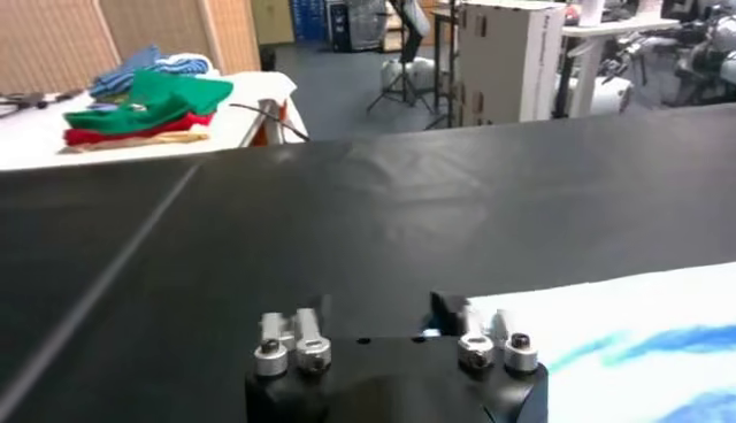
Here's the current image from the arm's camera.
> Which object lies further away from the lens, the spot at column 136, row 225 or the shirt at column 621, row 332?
The spot at column 136, row 225.
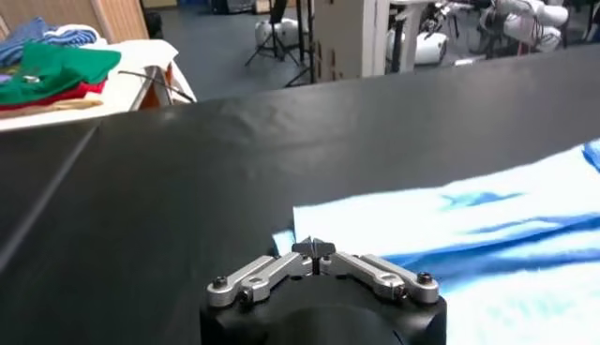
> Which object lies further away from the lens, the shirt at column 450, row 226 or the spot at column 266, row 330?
The shirt at column 450, row 226.
